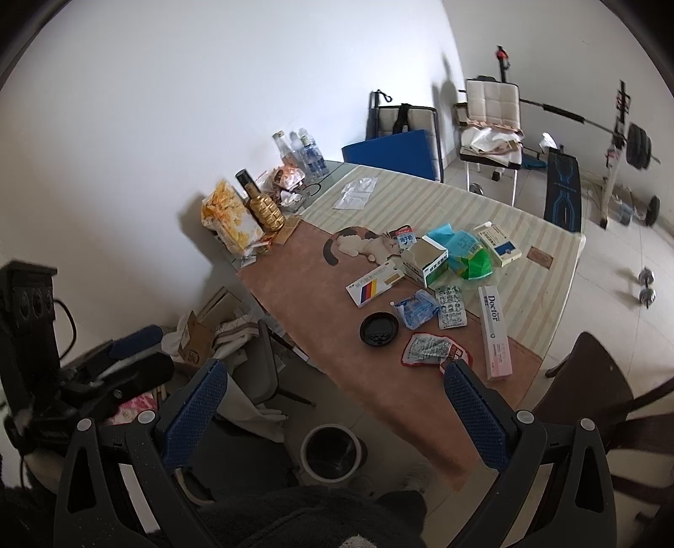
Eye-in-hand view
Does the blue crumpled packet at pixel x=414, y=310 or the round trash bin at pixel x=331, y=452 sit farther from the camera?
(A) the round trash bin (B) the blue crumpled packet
(A)
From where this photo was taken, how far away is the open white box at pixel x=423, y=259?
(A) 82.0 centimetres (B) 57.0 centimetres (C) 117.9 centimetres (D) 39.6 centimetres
(B)
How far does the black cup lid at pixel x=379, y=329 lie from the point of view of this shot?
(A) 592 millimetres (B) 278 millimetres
(A)
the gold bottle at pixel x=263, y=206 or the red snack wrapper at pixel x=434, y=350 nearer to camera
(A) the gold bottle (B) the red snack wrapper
(B)
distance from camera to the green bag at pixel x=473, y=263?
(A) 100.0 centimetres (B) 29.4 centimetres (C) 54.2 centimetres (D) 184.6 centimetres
(C)
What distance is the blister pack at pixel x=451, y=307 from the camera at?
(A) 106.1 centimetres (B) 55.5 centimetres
(B)
